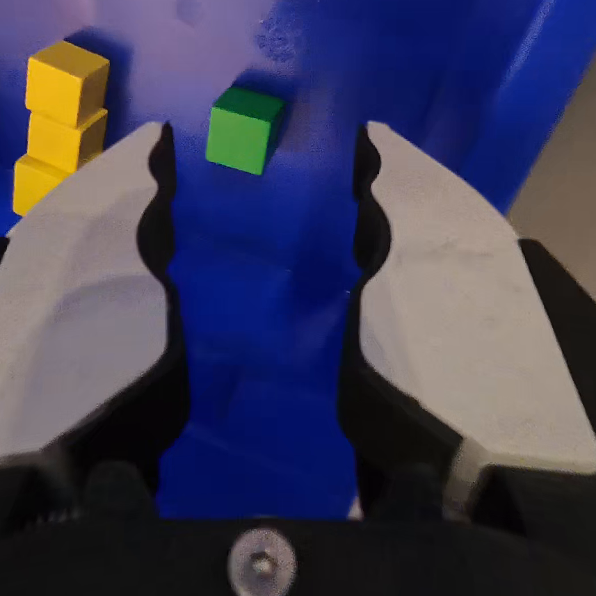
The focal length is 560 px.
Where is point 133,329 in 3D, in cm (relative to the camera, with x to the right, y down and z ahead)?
(-2.2, 0.4, 7.7)

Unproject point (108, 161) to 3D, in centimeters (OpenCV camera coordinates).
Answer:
(-3.7, -2.7, 10.4)

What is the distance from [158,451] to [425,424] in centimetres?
3.5

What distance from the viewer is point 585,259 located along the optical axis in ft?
0.657

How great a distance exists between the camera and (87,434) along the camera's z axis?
0.067 metres

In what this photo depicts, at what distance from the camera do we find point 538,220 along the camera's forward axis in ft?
0.638

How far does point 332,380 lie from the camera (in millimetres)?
206

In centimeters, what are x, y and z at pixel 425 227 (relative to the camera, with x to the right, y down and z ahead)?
(2.1, -1.2, 9.4)

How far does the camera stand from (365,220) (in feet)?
0.331

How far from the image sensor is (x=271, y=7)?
16.1cm

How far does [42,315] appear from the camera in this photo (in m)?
0.078

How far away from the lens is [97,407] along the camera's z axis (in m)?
0.069

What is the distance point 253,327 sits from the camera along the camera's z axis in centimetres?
21.1
